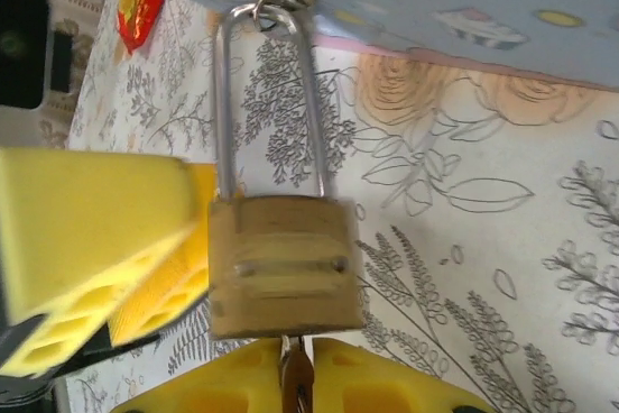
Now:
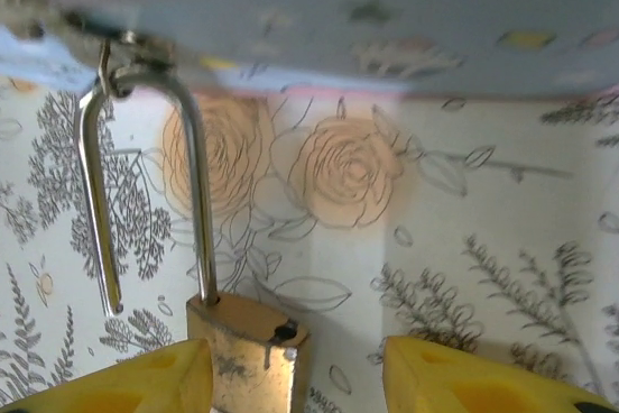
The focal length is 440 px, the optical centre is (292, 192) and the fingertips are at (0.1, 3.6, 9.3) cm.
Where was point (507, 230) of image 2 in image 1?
out of view
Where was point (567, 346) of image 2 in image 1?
out of view
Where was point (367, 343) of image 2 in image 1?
[542, 247]
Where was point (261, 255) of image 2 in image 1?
[439, 157]
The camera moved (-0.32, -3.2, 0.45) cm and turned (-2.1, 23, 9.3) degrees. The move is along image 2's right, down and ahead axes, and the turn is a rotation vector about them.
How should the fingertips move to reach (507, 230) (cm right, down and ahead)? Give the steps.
In image 1: out of view, so can't triangulate
Depth by eye ≈ 8.6 cm
Right of the camera = (x - centre x) · depth / focal length = (507 - 292) · 8.6 / 440 = 4.2 cm
Down from the camera = (y - centre y) · depth / focal length = (230 - 192) · 8.6 / 440 = 0.7 cm
From the fingertips = (right, down, depth) - fingertips = (4.2, 0.7, 8.6) - (0.1, 3.6, 9.3) = (4.1, -2.9, -0.7) cm
Is that point where the fingertips would close? no
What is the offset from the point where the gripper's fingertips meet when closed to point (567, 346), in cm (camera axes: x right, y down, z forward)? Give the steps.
In image 1: out of view, so can't triangulate
Depth by eye ≈ 8.0 cm
Right of the camera = (x - centre x) · depth / focal length = (567 - 292) · 8.0 / 440 = 5.0 cm
Down from the camera = (y - centre y) · depth / focal length = (346 - 192) · 8.0 / 440 = 2.8 cm
From the fingertips = (right, down, depth) - fingertips = (5.0, 2.8, 8.0) - (0.1, 3.6, 9.3) = (4.9, -0.8, -1.3) cm
Is that point where the fingertips would close? maybe
